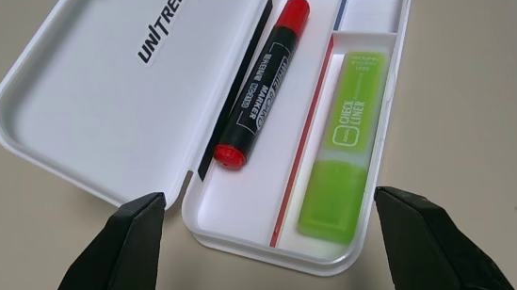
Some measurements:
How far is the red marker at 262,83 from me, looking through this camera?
Approx. 20.6 centimeters
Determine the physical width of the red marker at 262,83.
Approx. 1.7 centimeters
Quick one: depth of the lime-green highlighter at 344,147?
Approx. 18.1 centimeters
